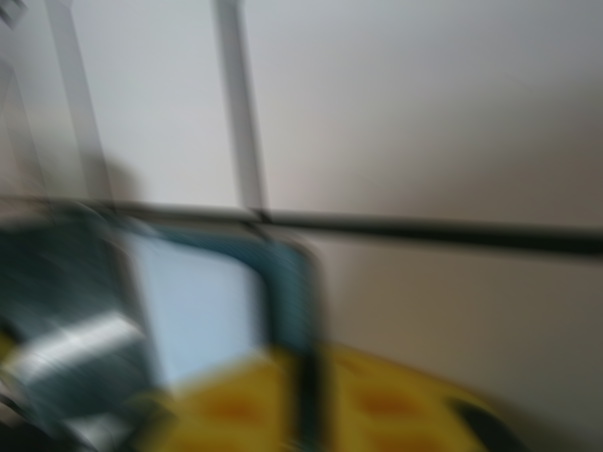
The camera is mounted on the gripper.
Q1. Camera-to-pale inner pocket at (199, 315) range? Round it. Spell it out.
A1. Twelve centimetres.

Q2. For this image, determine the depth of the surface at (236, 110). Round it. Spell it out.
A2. Nine centimetres.

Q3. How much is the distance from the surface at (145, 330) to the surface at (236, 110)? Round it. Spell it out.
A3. Ten centimetres.

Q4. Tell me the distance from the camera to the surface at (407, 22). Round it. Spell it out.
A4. Six centimetres.

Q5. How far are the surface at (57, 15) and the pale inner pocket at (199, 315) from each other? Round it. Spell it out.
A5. Thirteen centimetres.

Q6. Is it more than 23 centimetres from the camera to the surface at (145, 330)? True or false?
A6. False.

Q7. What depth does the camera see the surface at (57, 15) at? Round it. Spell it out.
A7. Fifteen centimetres.

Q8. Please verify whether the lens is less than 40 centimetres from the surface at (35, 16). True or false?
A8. True.

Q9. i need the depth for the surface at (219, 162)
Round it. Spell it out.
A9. Ten centimetres.

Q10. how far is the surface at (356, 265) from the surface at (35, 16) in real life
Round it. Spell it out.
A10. Eighteen centimetres.

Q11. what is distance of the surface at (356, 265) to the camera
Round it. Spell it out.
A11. Eight centimetres.

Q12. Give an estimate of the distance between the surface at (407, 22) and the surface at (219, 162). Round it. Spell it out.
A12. Six centimetres.

